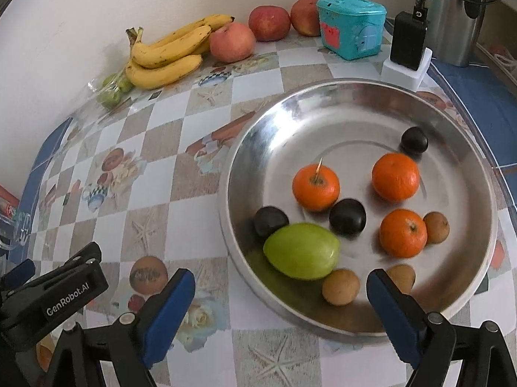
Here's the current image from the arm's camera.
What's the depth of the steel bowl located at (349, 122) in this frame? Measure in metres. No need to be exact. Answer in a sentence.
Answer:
The steel bowl located at (349, 122) lies at roughly 0.21 metres from the camera.
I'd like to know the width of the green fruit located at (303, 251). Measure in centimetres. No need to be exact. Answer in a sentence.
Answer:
The width of the green fruit located at (303, 251) is 5 centimetres.
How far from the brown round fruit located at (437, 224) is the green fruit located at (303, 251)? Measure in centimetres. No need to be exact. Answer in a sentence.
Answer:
The distance from the green fruit located at (303, 251) to the brown round fruit located at (437, 224) is 10 centimetres.
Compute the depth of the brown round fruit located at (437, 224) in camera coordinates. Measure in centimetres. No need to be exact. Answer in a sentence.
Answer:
The depth of the brown round fruit located at (437, 224) is 14 centimetres.
